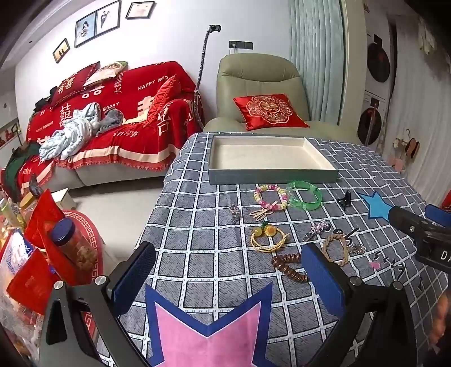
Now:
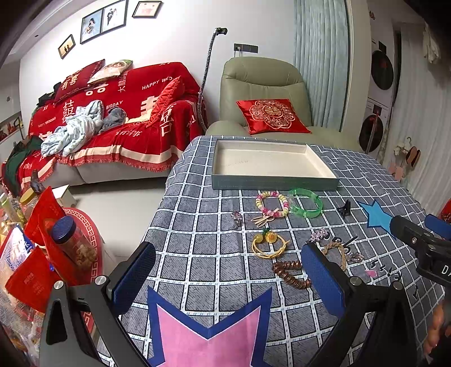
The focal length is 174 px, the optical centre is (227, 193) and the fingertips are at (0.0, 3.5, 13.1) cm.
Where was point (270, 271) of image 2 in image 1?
[270, 265]
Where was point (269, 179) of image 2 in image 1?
[267, 172]
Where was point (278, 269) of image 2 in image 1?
[278, 263]
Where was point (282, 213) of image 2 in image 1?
[280, 206]
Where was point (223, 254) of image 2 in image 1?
[222, 249]
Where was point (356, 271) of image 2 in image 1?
[358, 263]
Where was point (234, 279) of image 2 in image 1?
[233, 275]
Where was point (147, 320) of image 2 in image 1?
[145, 318]
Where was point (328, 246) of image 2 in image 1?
[329, 238]
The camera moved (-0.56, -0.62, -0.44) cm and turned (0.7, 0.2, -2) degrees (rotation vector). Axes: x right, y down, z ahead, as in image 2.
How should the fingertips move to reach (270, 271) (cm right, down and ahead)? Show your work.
In image 1: (270, 265)
Lens distortion: small
Without the rotation = (270, 265) rotated by (-0.7, -0.2, 2) degrees = (267, 269)
Disparity in x = 267 - 270 = -3 px, too small to triangulate
Estimated depth ≈ 20.9 cm
Right of the camera ≈ 5.7 cm
Down from the camera ≈ 10.4 cm
Offset = (right, down, depth) - fingertips = (5.7, 10.4, 20.9) - (0.0, 3.5, 13.1) = (5.7, 6.9, 7.8) cm
Is that point where the fingertips would close? no
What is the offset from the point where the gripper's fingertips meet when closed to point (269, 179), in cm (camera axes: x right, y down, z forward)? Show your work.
In image 1: (267, 172)
Lens distortion: small
Without the rotation = (267, 172) rotated by (-0.7, -0.2, 2) degrees = (267, 176)
Disparity in y = 176 - 179 = -3 px, too small to triangulate
Estimated depth ≈ 33.4 cm
Right of the camera = (x - centre x) * depth / focal length = (269 - 227) * 33.4 / 174 = 8.1 cm
Down from the camera = (y - centre y) * depth / focal length = (179 - 193) * 33.4 / 174 = -2.7 cm
Offset = (right, down, depth) - fingertips = (8.1, -2.7, 33.4) - (0.0, 3.5, 13.1) = (8.1, -6.2, 20.3) cm
Is that point where the fingertips would close? no
